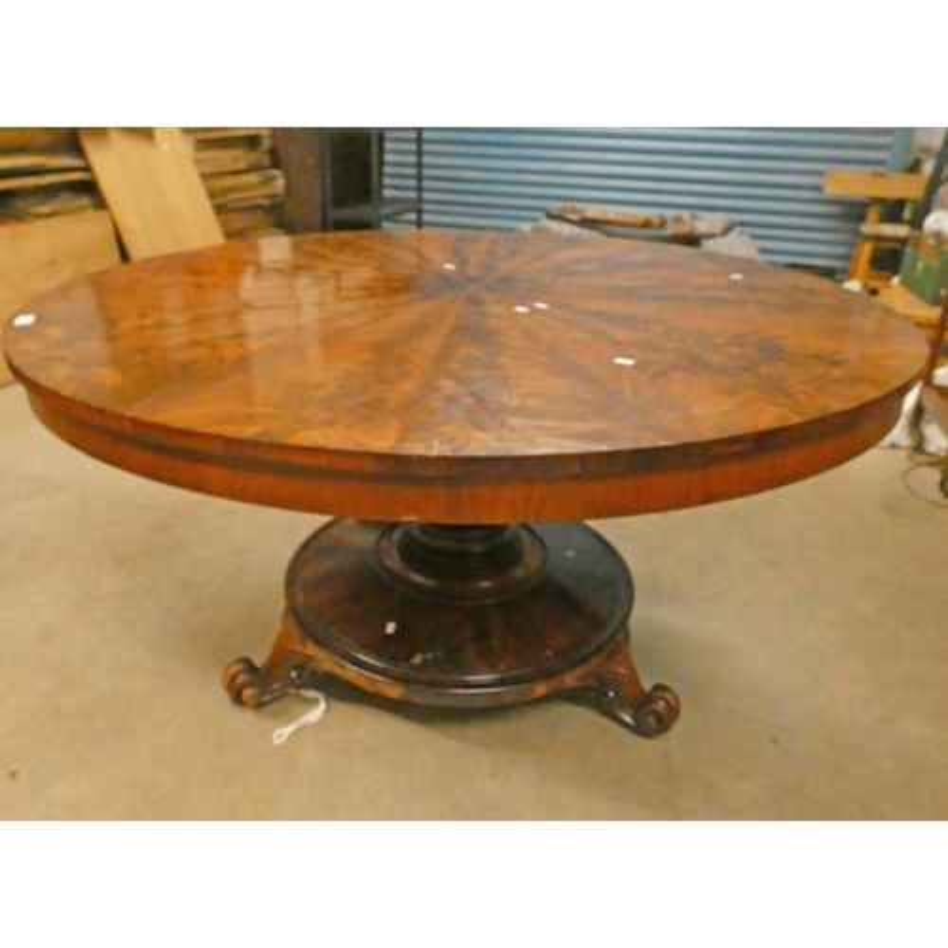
**Question:** Estimate how far from the lens the wooden plank located at 152,190 is.
**Answer:** 4.36 metres

**Question:** Estimate how far from the lens the surface at 342,181 is.
**Answer:** 4.69 metres

**Question:** Estimate how far from the lens the surface at 531,639 is.
**Answer:** 2.72 metres

**Question:** Estimate how far from the lens the surface at 928,620 is.
**Answer:** 3.00 metres

